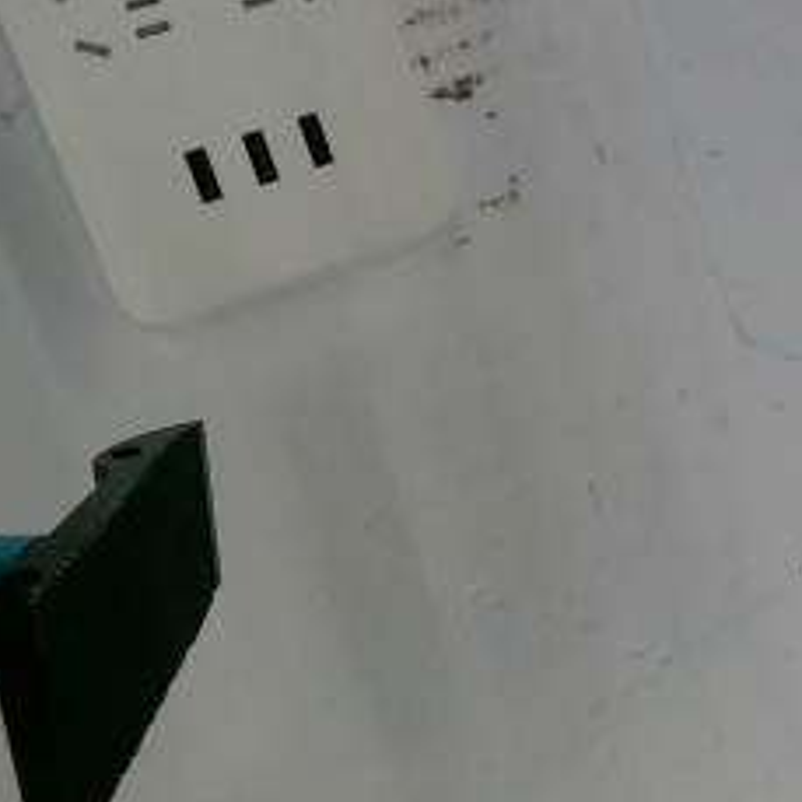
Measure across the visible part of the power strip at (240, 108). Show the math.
True size ~ 8.4 cm
Opposite edges: (64, 167), (403, 54)
Size in the image = sqrt((403 - 64)**2 + (167 - 54)**2) = 357 px
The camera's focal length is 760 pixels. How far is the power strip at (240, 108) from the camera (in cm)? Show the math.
Distance from the camera = focal length * true size / size in the image = 760 * 8.4 / 357 = 17.9 cm
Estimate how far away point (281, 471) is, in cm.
21.3
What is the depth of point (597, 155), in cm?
22.9
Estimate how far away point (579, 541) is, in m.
0.234
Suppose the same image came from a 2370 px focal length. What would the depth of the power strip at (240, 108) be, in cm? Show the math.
Distance from the camera = focal length * true size / size in the image = 2370 * 8.4 / 357 = 55.8 cm
